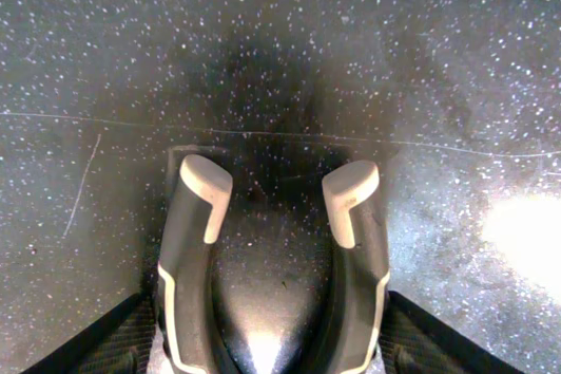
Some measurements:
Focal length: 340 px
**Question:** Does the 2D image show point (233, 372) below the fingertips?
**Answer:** Yes.

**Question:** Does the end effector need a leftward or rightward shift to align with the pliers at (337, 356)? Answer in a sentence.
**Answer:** With respect to the fingers, the pliers at (337, 356) is located on the right.

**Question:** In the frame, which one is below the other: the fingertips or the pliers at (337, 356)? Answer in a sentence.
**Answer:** The pliers at (337, 356) appears below the fingertips in the frame.

